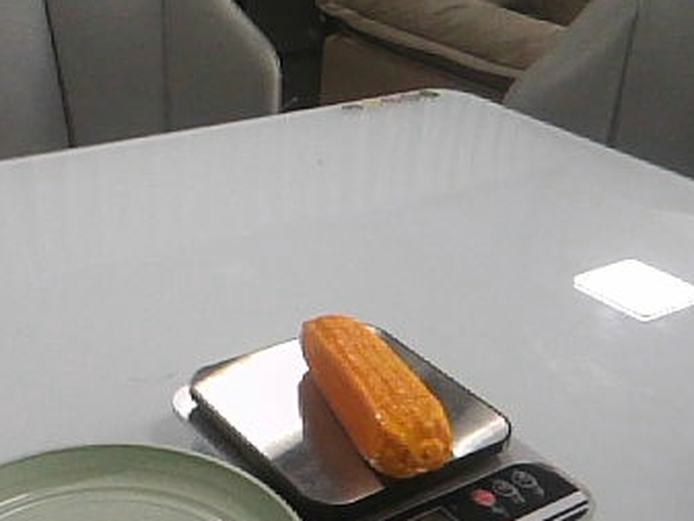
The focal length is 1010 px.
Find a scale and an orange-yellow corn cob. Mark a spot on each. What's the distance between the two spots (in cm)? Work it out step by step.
Scale: pixel (495, 503), depth ~ 50.8 cm
Orange-yellow corn cob: pixel (390, 414), depth ~ 48.0 cm
Offset in the image plane ~ 7.2 cm
Depth offset = 50.8 - 48.0 = 2.8 cm
Total distance = sqrt(offset in the image plane**2 + depth offset**2) = sqrt(7.2**2 + 2.8**2) = 7.7 cm
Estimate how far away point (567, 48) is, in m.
1.139
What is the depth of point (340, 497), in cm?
48.3
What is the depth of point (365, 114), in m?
1.101
